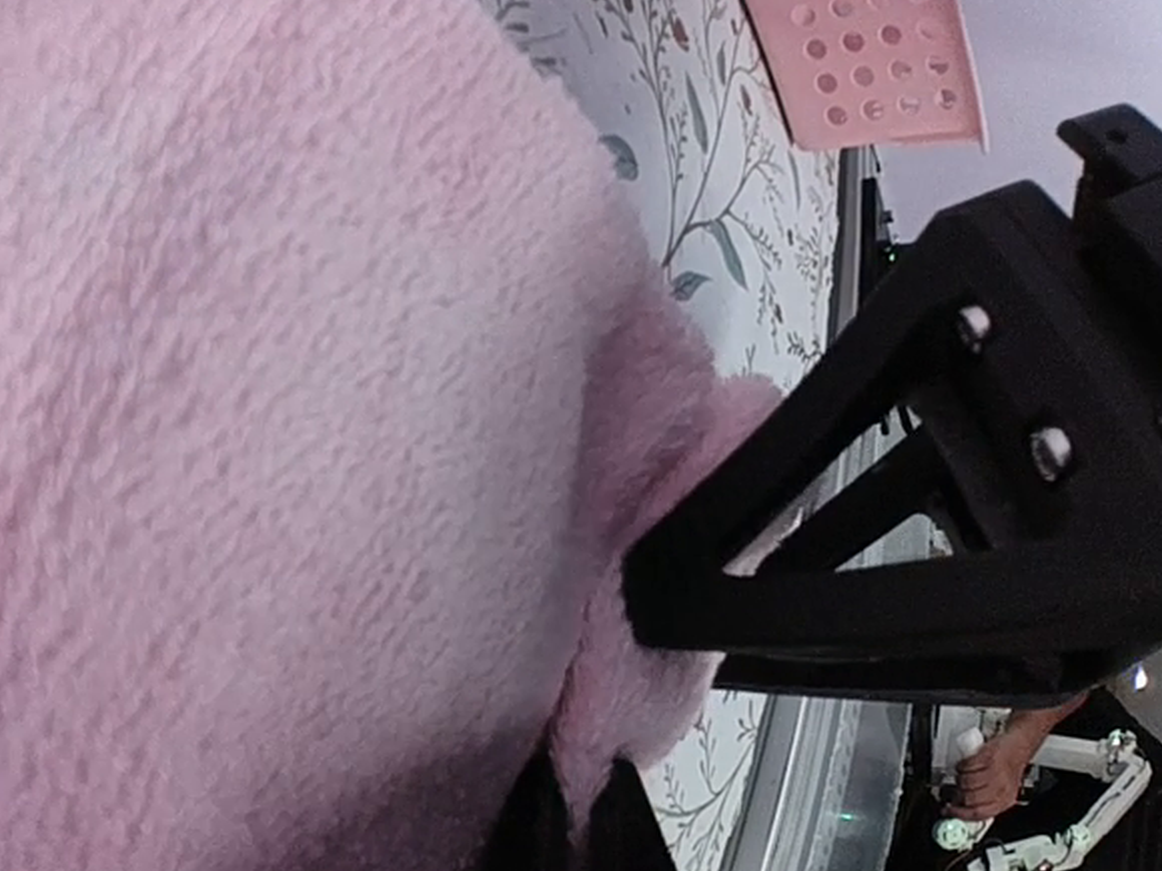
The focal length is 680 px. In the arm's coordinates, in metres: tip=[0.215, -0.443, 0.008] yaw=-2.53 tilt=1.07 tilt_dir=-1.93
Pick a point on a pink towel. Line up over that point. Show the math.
Pink towel: at (329, 383)
Where the gripper would land: (552, 781)
Offset right in the picture: about -0.041 m
Offset up in the picture: about 0.055 m
Picture right, in the arm's axes = (cos(yaw), sin(yaw)) = (cos(-2.53), sin(-2.53)) = (-0.819, -0.574)
Picture up, in the arm's axes = (-sin(yaw), cos(yaw)) = (0.574, -0.819)
Move = offset right * picture right + offset up * picture up = -0.041 * (-0.819, -0.574) + 0.055 * (0.574, -0.819) = (0.065, -0.022) m
Target = tip + move = (0.215, -0.443) + (0.065, -0.022) = (0.280, -0.465) m
Length of the move = sqrt(0.065^2 + (-0.022)^2) = 0.069 m
Lined up to begin with (within 0.02 m)? 0.069 >= 0.02, so no
